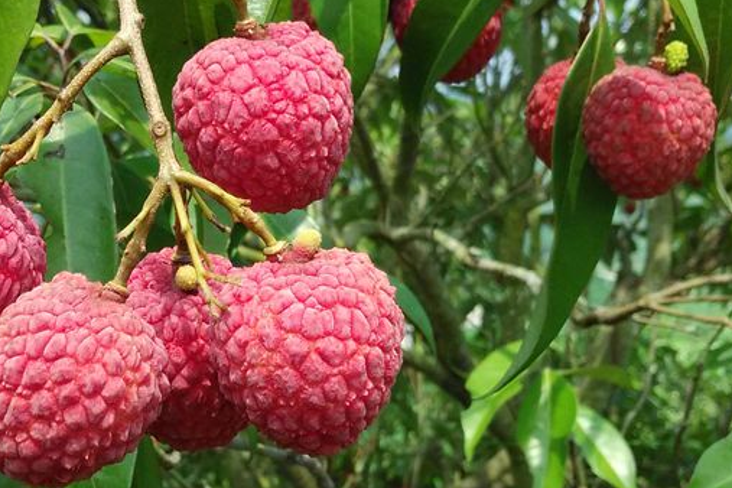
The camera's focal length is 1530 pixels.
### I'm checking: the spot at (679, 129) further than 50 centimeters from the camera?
Nope.

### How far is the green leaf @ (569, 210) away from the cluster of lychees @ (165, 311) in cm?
10.0

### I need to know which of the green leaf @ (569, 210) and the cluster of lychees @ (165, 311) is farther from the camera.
green leaf

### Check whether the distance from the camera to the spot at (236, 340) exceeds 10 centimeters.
Yep.

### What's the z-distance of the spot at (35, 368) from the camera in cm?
21.9

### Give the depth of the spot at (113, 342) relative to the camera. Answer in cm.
22.0

